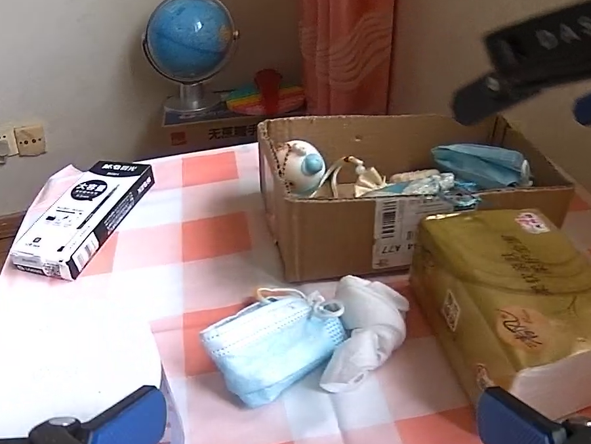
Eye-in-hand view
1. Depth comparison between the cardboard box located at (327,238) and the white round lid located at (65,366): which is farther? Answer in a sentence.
Comparing how far the cardboard box located at (327,238) and the white round lid located at (65,366) are from the camera, the farther is the cardboard box.
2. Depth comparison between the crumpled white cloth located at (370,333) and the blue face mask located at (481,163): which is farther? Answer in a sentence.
Comparing how far the crumpled white cloth located at (370,333) and the blue face mask located at (481,163) are from the camera, the farther is the blue face mask.
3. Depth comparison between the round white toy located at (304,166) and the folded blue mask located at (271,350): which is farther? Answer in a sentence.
Comparing how far the round white toy located at (304,166) and the folded blue mask located at (271,350) are from the camera, the farther is the round white toy.
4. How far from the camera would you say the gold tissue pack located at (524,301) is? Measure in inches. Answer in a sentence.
The gold tissue pack located at (524,301) appears at a camera distance of 9.6 in.
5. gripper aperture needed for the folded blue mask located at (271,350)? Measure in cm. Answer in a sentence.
The folded blue mask located at (271,350) is approximately 4.8 cm in width.
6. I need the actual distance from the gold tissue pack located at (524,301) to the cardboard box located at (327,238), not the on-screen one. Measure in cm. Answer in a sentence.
The 3D distance between the gold tissue pack located at (524,301) and the cardboard box located at (327,238) comes to 13.4 cm.
